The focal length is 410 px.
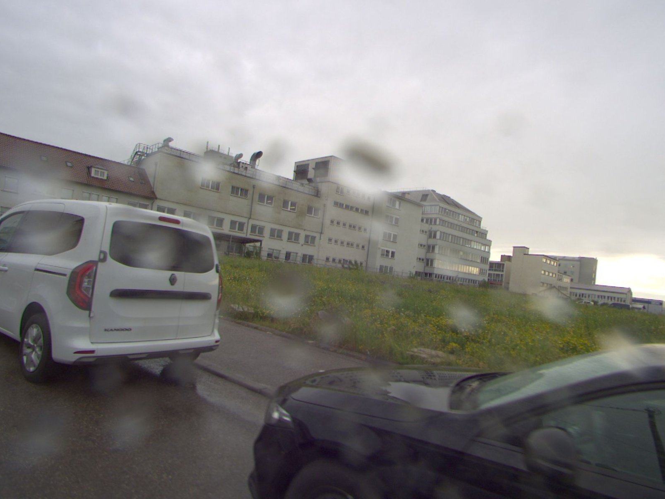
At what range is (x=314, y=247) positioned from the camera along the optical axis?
7162 centimetres

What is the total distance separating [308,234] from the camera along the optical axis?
70611mm

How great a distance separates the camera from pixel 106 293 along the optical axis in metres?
3.90

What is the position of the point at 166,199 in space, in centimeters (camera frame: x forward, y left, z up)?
(5448, 2169, 620)

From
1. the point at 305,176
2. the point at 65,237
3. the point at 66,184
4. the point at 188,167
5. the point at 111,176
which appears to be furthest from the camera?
the point at 305,176

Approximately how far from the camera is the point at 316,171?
7656 cm

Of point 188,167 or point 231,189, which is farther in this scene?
point 231,189

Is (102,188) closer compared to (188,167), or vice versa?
(102,188)

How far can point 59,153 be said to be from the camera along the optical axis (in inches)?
1984

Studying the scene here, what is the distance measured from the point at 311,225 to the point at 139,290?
6697cm

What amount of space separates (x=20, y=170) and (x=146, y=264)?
50775mm

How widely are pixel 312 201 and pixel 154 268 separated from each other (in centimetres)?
6702

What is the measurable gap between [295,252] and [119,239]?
6513 cm

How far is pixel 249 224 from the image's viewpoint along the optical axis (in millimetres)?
62774

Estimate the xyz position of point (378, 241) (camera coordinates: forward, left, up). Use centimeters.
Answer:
(7923, -899, 145)

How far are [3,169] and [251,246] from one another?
30177mm

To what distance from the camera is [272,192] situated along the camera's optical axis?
2570 inches

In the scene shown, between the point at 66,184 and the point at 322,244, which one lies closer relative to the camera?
the point at 66,184

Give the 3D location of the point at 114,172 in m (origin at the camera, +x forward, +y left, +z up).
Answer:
(53.17, 27.58, 9.34)

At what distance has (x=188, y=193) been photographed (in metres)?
56.4

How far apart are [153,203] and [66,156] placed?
10.8m

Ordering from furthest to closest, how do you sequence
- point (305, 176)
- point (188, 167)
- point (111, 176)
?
point (305, 176) → point (188, 167) → point (111, 176)

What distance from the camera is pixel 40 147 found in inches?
1947
